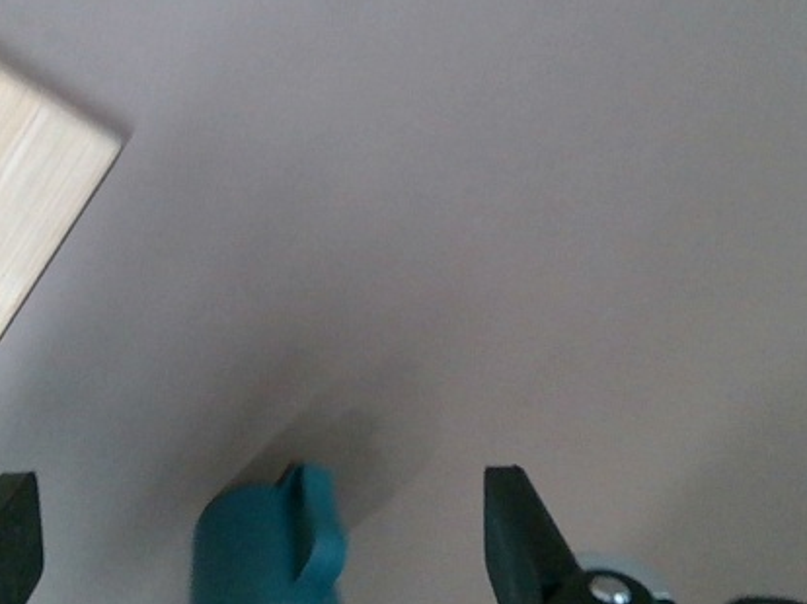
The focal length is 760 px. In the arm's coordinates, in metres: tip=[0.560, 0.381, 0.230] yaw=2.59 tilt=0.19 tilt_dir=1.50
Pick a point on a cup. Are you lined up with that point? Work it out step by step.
Cup: at (271, 579)
Spot straight below the gripper: (248, 197)
Gap right in the image ~ 0.004 m
Gap up in the image ~ -0.156 m
Image right, in the arm's axes = (cos(yaw), sin(yaw)) = (cos(2.59), sin(2.59)) = (-0.852, 0.524)
Image up, in the arm's axes = (-sin(yaw), cos(yaw)) = (-0.524, -0.852)
Move = gap right * image right + gap up * image up = 0.004 * (-0.852, 0.524) + (-0.156) * (-0.524, -0.852) = (0.078, 0.135) m
Target = tip + move = (0.560, 0.381) + (0.078, 0.135) = (0.638, 0.516) m
Length of the move = sqrt(0.078**2 + 0.135**2) = 0.156 m
Lined up (within 0.02 m)? 0.156 >= 0.02, so no
